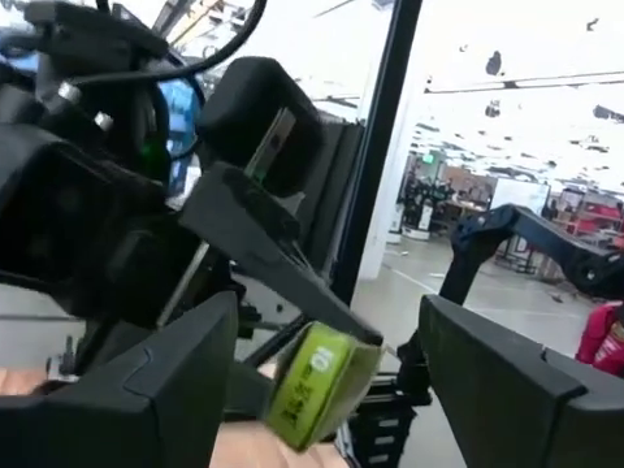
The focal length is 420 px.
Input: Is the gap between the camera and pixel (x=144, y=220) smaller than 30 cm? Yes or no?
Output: yes
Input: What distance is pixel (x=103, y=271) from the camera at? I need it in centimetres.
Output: roughly 16.3 cm
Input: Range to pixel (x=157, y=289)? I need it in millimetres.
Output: roughly 174 mm
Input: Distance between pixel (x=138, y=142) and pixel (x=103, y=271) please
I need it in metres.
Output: roughly 0.082 m
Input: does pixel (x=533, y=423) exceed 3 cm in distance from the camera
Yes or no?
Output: yes
